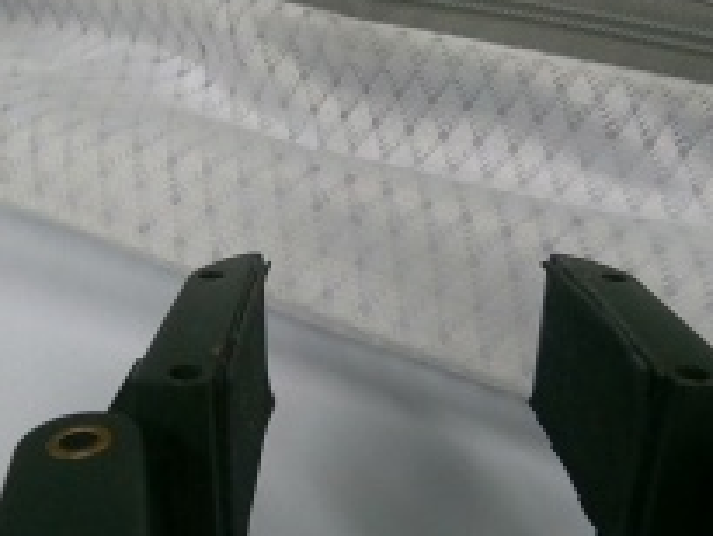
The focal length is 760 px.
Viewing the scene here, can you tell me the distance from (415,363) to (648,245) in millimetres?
43

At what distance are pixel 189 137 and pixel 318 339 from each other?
4.5 cm

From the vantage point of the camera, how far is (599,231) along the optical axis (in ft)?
0.420

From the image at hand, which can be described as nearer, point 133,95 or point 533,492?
point 533,492

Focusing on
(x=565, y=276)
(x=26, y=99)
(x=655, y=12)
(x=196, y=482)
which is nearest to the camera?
(x=196, y=482)

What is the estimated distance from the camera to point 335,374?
0.425ft

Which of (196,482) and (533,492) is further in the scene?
(533,492)

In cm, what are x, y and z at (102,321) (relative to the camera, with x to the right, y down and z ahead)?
(-4.9, 1.0, 14.3)

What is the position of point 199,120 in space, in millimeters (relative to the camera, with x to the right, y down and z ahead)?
(-31, -29, 150)

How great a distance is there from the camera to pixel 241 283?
0.289 feet

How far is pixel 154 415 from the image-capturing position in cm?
6.8

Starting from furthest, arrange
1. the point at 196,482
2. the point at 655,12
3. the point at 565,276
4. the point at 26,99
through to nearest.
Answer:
the point at 26,99, the point at 655,12, the point at 565,276, the point at 196,482

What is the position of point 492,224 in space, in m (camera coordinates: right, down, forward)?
(0.023, -0.007, 0.128)

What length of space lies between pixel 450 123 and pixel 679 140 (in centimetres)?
3.9

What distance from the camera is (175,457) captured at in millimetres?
69

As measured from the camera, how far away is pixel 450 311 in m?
0.122

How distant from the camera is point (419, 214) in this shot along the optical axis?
5.09 inches

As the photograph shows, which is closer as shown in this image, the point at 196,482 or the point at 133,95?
the point at 196,482

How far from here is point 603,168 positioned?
133 millimetres

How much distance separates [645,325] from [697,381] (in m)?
0.011

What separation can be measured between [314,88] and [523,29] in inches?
1.65

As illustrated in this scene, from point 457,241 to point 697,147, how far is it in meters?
0.043

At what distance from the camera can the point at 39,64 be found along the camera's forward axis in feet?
0.547
